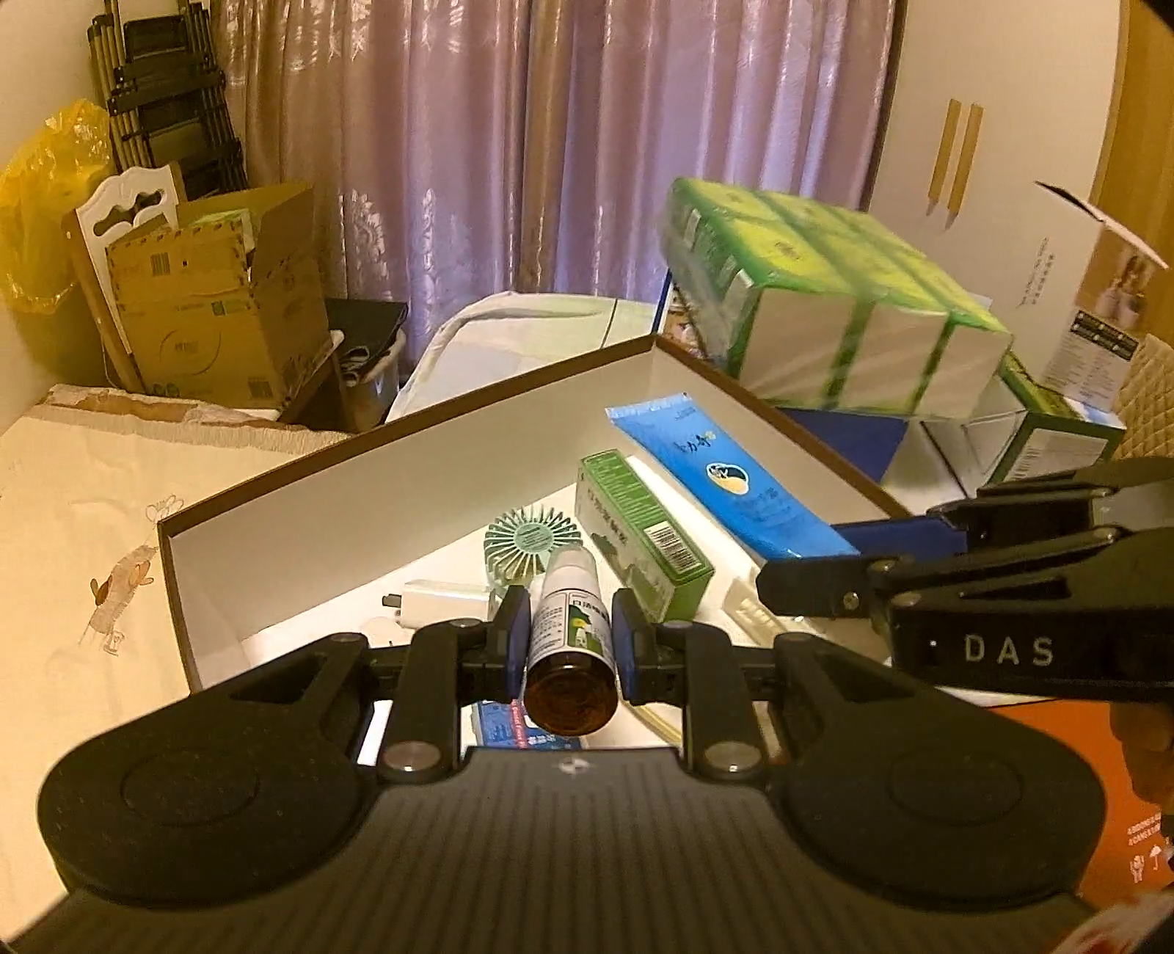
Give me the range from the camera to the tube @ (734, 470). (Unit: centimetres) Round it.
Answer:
About 20 centimetres.
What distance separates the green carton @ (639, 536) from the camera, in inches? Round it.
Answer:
13 inches.
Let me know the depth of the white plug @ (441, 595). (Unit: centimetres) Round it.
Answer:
Maybe 30 centimetres.
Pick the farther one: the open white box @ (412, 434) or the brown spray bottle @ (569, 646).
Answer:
The open white box is further.
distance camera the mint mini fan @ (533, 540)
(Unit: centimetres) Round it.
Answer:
The mint mini fan @ (533, 540) sits about 34 centimetres away.
